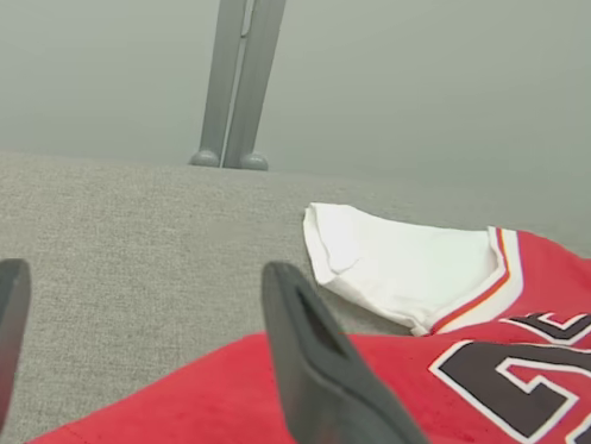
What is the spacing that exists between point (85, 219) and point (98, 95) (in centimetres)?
42.5

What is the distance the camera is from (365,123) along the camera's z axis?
84.0cm

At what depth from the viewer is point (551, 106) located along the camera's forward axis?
2.944 feet

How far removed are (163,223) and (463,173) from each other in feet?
2.091

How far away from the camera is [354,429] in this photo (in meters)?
0.080

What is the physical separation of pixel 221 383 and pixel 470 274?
0.666 feet

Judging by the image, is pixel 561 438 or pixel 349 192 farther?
pixel 349 192

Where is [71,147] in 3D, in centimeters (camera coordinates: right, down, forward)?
(-29.4, -10.4, 74.3)

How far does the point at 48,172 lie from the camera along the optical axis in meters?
0.402

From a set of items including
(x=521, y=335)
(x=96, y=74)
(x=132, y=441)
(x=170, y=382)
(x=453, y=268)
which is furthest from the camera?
(x=96, y=74)

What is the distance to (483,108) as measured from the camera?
0.874 meters

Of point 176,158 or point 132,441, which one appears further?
point 176,158

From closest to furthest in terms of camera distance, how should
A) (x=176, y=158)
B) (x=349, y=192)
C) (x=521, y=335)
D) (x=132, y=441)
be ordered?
(x=132, y=441) < (x=521, y=335) < (x=349, y=192) < (x=176, y=158)

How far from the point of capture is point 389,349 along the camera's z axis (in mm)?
264

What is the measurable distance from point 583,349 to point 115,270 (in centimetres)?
22.1

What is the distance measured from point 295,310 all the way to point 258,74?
2.292ft

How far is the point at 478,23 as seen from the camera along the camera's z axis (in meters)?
0.806

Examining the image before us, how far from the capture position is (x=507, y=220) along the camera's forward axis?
0.483 metres

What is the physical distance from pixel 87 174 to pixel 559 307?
0.990 ft

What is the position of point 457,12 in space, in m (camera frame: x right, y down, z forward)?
(0.187, -0.253, 0.791)

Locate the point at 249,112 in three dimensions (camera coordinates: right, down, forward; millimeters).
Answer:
(-62, -146, 791)

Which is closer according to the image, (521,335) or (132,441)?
(132,441)

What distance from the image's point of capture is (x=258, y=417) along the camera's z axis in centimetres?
20.2
